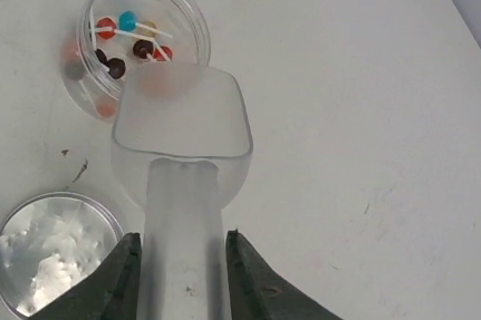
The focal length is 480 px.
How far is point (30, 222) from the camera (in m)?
0.301
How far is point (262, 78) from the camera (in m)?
0.404
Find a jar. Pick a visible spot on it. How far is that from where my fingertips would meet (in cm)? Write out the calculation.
Where the fingertips would meet: at (185, 242), depth ≈ 14.9 cm
Jar: at (141, 8), depth ≈ 31.7 cm
Ahead = object depth − fingertip depth = 31.7 − 14.9 = 16.8 cm
Right of the fingertips ≈ -3.0 cm
Down from the fingertips ≈ -13.4 cm
Distance = √(ahead² + right² + down²) = √(16.8² + (-3.0)² + (-13.4)²) = 21.7 cm
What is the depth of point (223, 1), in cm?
39.5
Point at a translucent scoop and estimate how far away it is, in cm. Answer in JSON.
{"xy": [183, 144], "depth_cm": 17.9}
